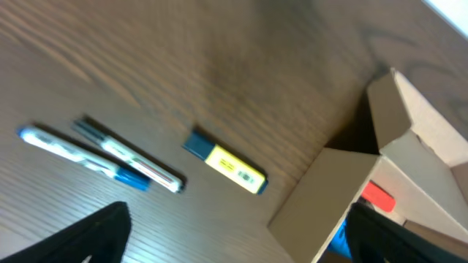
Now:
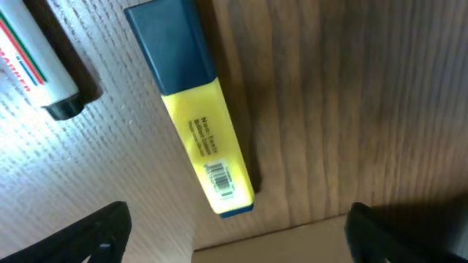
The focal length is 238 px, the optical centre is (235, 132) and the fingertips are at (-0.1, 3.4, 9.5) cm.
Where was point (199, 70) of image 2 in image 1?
[209, 145]
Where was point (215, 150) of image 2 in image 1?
[233, 166]
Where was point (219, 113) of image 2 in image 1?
[225, 153]
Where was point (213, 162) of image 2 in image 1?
[236, 171]
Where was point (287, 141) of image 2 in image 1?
[258, 147]
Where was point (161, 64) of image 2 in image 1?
[197, 151]
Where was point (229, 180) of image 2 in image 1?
[247, 174]
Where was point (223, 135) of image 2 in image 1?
[232, 160]
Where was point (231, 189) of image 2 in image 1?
[251, 178]
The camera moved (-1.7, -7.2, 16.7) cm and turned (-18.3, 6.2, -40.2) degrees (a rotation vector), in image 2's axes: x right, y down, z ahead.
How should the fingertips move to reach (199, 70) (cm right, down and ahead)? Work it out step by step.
In image 1: (209, 145)
Lens distortion: small, but the point shifts too little to triangulate reliably
Estimated depth ≈ 9.2 cm
Right of the camera = (x − centre x) × depth / focal length = (199 − 235) × 9.2 / 238 = -1.4 cm
Down from the camera = (y − centre y) × depth / focal length = (70 − 132) × 9.2 / 238 = -2.4 cm
Offset = (right, down, depth) − fingertips = (-1.4, -2.4, 9.2) − (-0.1, 3.4, 9.5) = (-1.3, -5.8, -0.3) cm
Between the fingers? no
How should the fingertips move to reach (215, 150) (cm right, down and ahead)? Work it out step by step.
In image 1: (233, 166)
Lens distortion: small
Corrected for the turn = (233, 166) rotated by (18.3, -6.2, 40.2) degrees = (213, 77)
Disparity in y = 77 − 150 = -73 px
Pixels from centre = 77 − 132 = -55 px
Depth = (focal length × move down − pixels from centre × move ahead) / disparity = (238 × (-7.2) − (-55) × 16.7) / (-73) = (-1713.6 − (-918.5)) / (-73) = -795.1 / (-73) = 10.9 cm
Right of the camera = (x − centre x) × depth / focal length = (215 − 235) × 10.9 / 238 = -0.9 cm
Down from the camera = (y − centre y) × depth / focal length = (150 − 132) × 10.9 / 238 = 0.8 cm
Offset = (right, down, depth) − fingertips = (-0.9, 0.8, 10.9) − (-0.1, 3.4, 9.5) = (-0.8, -2.6, 1.4) cm
Between the fingers? no
